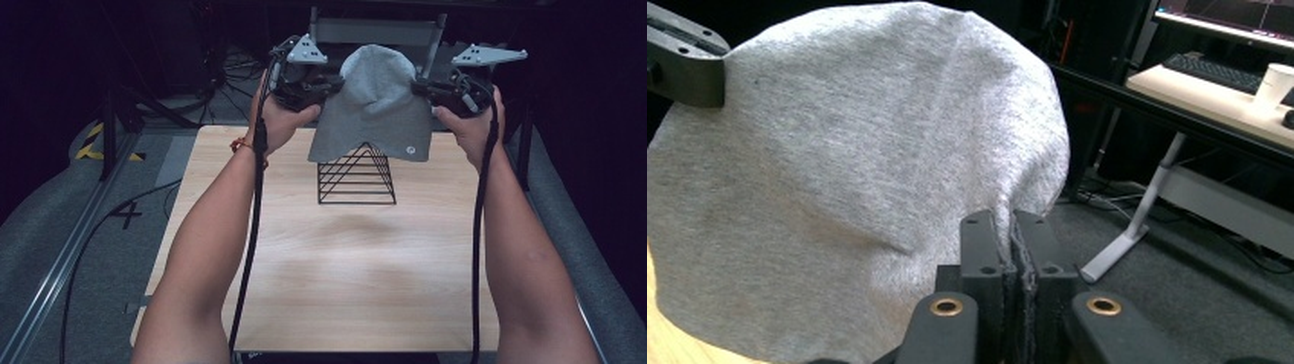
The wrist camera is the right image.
Give me the width of the paper cup seen at <1276, 85>, please. Give it in cm. No need to be exact. ~7 cm
